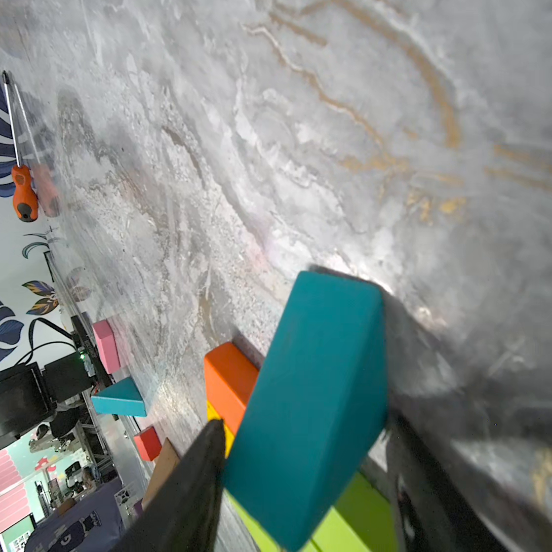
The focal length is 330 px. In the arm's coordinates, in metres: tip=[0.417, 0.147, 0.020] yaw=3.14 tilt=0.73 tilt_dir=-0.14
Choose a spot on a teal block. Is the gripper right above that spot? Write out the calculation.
Teal block: pixel (315, 413)
Going straight down, the gripper lands at: (311, 438)
Offset right in the image ~ 0.007 m
Offset up in the image ~ 0.018 m
Image right, in the arm's axes = (cos(yaw), sin(yaw)) = (cos(3.14), sin(3.14)) = (-1.000, 0.002)
Image up, in the arm's axes = (-sin(yaw), cos(yaw)) = (-0.002, -1.000)
Move = offset right * image right + offset up * image up = 0.007 * (-1.000, 0.002) + 0.018 * (-0.002, -1.000) = (-0.007, -0.018) m
New position = tip + move = (0.417, 0.147) + (-0.007, -0.018) = (0.410, 0.129) m
Length of the move = sqrt((-0.007)**2 + (-0.018)**2) = 0.019 m
Lined up (within 0.02 m)? 0.019 < 0.02, so yes
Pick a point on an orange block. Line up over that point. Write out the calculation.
Orange block: pixel (230, 370)
Going straight down, the gripper lands at: (311, 438)
Offset right in the image ~ -0.055 m
Offset up in the image ~ -0.014 m (measured parallel to the ground, though from here the point appears above the landing spot)
Image right, in the arm's axes = (cos(yaw), sin(yaw)) = (cos(3.14), sin(3.14)) = (-1.000, 0.002)
Image up, in the arm's axes = (-sin(yaw), cos(yaw)) = (-0.002, -1.000)
Move = offset right * image right + offset up * image up = -0.055 * (-1.000, 0.002) + (-0.014) * (-0.002, -1.000) = (0.055, 0.014) m
New position = tip + move = (0.417, 0.147) + (0.055, 0.014) = (0.472, 0.161) m
Length of the move = sqrt(0.055**2 + 0.014**2) = 0.057 m
Already lined up (within 0.02 m)? 0.057 >= 0.02, so no
